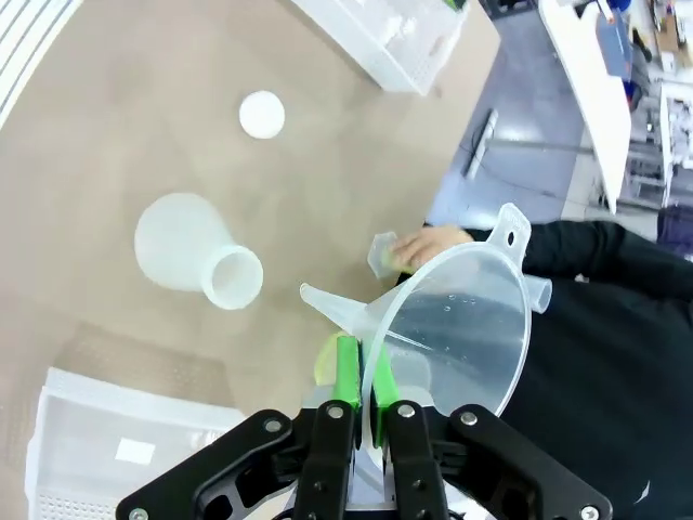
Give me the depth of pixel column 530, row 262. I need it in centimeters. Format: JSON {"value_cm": 60.2}
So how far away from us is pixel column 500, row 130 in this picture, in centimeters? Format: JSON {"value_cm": 231.6}
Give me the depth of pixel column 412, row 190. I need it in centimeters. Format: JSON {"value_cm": 62.4}
